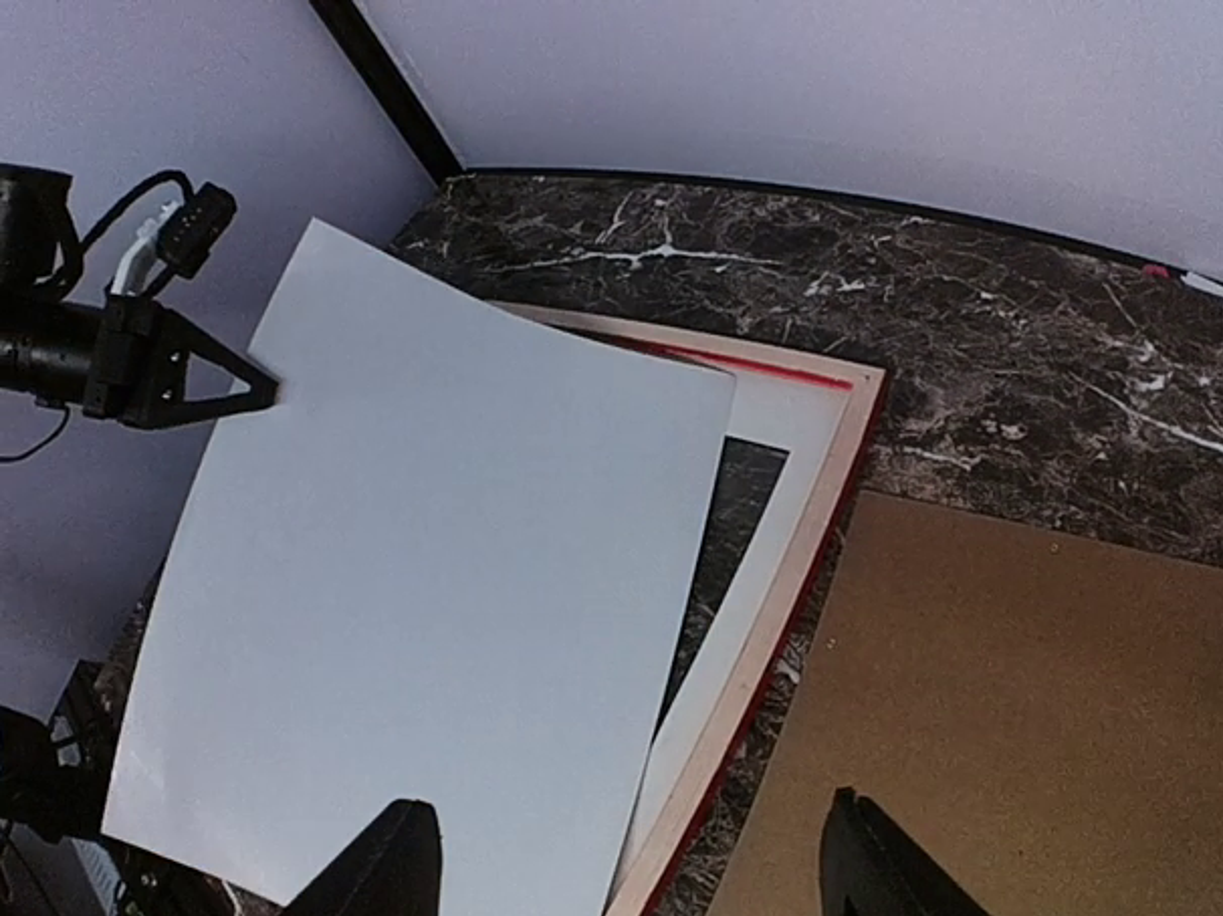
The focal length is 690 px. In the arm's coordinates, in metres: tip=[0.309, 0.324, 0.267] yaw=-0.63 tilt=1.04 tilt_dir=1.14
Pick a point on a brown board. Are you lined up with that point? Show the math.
Brown board: pixel (1060, 707)
Where the gripper would land if lowered straight down: (796, 857)
Error right in the picture ≈ 0.139 m
Error up in the picture ≈ 0.053 m
Picture right, in the arm's axes = (cos(yaw), sin(yaw)) = (cos(-0.63), sin(-0.63)) = (0.808, -0.589)
Picture up, in the arm's axes = (-sin(yaw), cos(yaw)) = (0.589, 0.808)
Move = error right × picture right + error up × picture up = 0.139 × (0.808, -0.589) + 0.053 × (0.589, 0.808) = (0.144, -0.039) m
Target = tip + move = (0.309, 0.324) + (0.144, -0.039) = (0.453, 0.285) m
Distance to move = √(0.144² + (-0.039)²) = 0.149 m
Lined up (within 0.02 m)? 0.149 ≥ 0.02, so no
